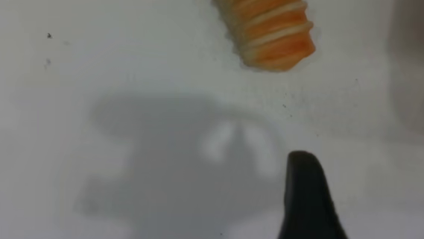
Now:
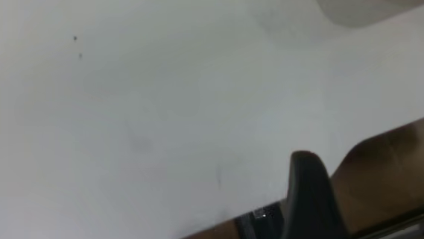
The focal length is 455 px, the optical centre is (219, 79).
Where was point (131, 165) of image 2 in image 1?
[66, 231]
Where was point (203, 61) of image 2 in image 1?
[208, 129]
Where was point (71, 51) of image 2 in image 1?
[46, 48]
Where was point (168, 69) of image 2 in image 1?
[161, 121]
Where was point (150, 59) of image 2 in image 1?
[143, 99]
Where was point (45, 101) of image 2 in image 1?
out of view
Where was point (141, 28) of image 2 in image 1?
[148, 54]
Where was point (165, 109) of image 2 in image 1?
[137, 173]
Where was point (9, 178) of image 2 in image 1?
out of view
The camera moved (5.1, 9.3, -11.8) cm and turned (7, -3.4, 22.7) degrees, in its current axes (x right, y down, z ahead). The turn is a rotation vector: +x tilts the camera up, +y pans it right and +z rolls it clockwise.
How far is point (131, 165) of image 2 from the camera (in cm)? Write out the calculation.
Same point in image 1: (66, 231)
Lens distortion: small
Without the rotation = (66, 231) rotated by (-7, 3.4, -22.7) degrees = (171, 337)
Shift in y = 337 - 165 = 172 px
Pixels from centre = 337 - 79 = 258 px
Depth = (focal length · move down - pixels from centre · move ahead) / shift = (455 · 9.3 - 258 · (-11.8)) / 172 = (4231.5 - (-3044.4)) / 172 = 7275.9 / 172 = 42.3 cm
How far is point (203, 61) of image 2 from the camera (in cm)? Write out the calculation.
Same point in image 1: (208, 129)
Lens distortion: small
Without the rotation = (208, 129) rotated by (-7, 3.4, -22.7) degrees = (266, 180)
Shift in y = 180 - 61 = 119 px
Pixels from centre = 180 - 79 = 101 px
Depth = (focal length · move down - pixels from centre · move ahead) / shift = (455 · 9.3 - 101 · (-11.8)) / 119 = (4231.5 - (-1191.8)) / 119 = 5423.3 / 119 = 45.6 cm
